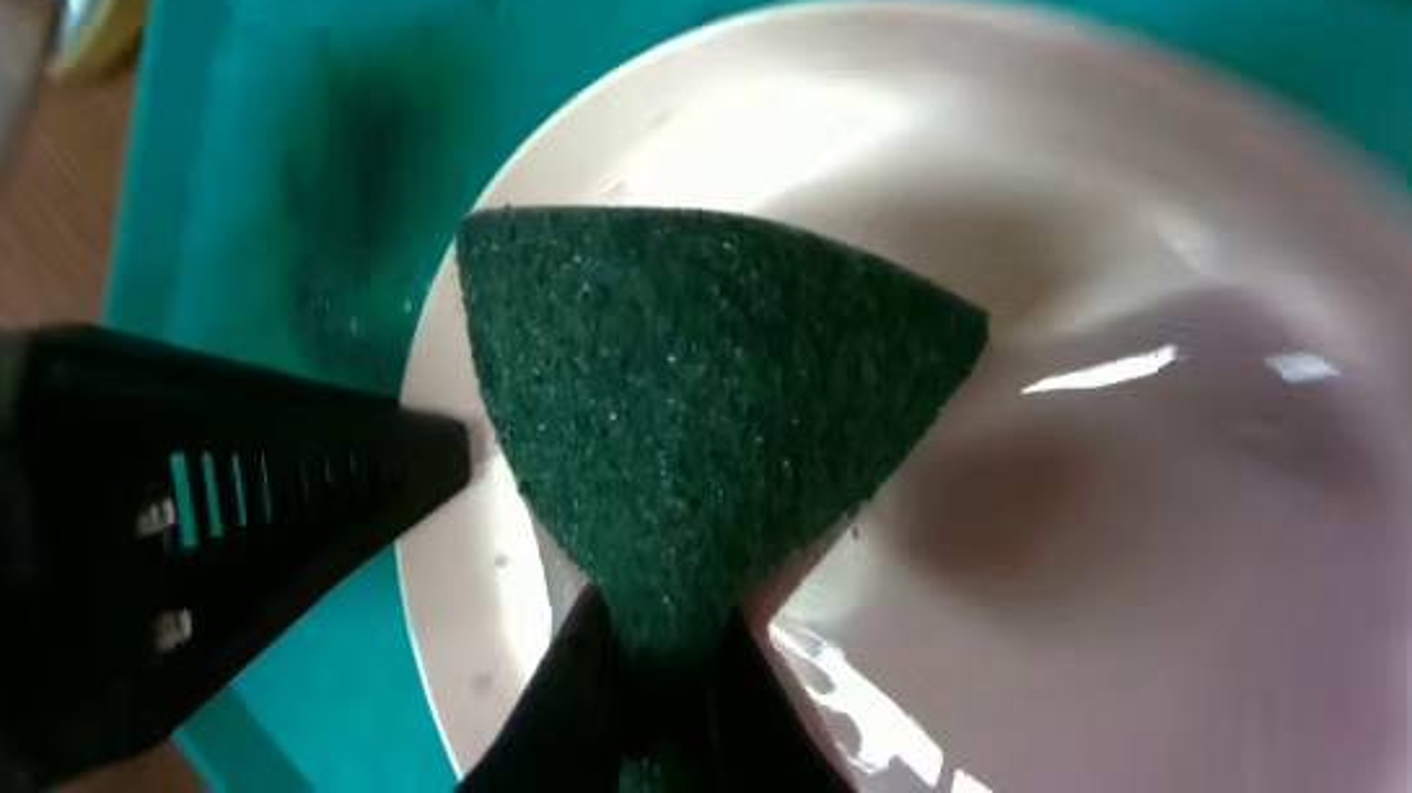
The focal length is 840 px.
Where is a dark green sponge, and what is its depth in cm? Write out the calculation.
Location: (726, 364)
Edges: (535, 209), (839, 518)
Span in pixels = √((839 − 535)² + (518 − 209)²) = 433 px
Actual span ≈ 4.4 cm
Depth = focal length × actual span ÷ span in pixels = 840 × 4.4 ÷ 433 = 8.5 cm
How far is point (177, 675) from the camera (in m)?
0.145
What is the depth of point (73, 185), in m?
0.310
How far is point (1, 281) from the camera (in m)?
0.353
